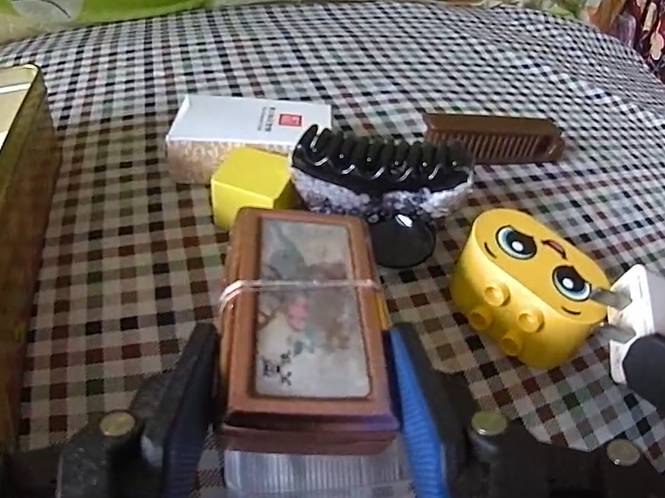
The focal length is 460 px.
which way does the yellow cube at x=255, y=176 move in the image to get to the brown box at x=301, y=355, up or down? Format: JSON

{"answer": "down"}

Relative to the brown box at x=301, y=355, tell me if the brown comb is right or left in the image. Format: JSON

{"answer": "right"}

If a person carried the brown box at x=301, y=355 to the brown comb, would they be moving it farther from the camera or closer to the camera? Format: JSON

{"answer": "farther"}

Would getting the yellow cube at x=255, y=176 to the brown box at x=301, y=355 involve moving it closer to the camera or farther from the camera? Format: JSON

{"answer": "closer"}

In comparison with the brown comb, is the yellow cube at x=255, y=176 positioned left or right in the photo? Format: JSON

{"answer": "left"}

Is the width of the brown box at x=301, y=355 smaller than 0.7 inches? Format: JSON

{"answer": false}

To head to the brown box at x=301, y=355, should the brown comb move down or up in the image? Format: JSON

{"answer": "down"}

